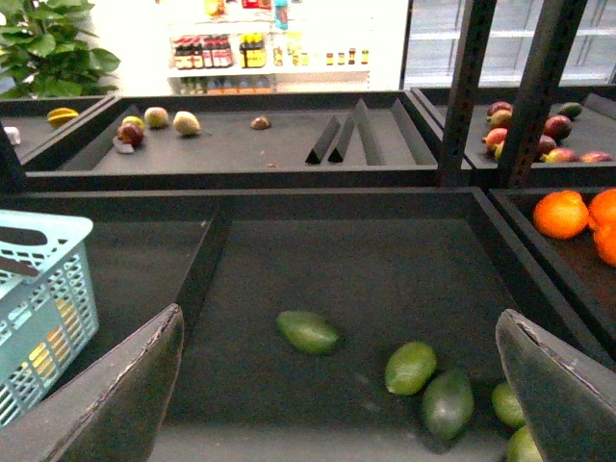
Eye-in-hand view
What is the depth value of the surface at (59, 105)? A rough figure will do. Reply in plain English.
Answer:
I'd estimate 1588 mm.
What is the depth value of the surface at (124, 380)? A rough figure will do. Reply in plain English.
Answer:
I'd estimate 72 mm.
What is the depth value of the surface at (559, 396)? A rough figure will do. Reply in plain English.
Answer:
I'd estimate 78 mm.
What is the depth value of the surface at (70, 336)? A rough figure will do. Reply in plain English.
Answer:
I'd estimate 544 mm.
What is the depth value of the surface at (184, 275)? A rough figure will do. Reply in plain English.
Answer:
I'd estimate 669 mm.
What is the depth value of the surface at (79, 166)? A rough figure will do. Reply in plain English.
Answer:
I'd estimate 1151 mm.
